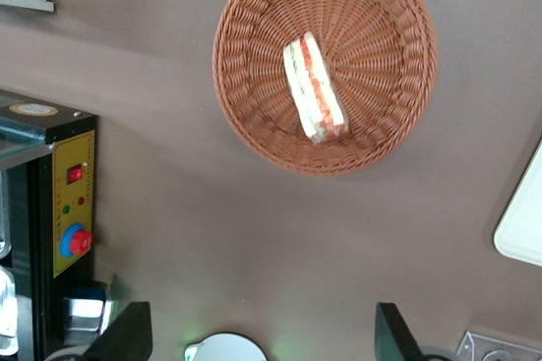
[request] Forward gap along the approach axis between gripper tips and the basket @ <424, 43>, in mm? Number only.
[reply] 342
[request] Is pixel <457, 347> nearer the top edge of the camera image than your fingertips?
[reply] no
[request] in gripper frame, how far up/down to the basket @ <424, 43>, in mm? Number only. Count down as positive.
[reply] -175
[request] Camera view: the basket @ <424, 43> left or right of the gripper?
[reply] right
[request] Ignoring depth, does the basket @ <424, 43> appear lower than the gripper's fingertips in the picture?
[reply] no
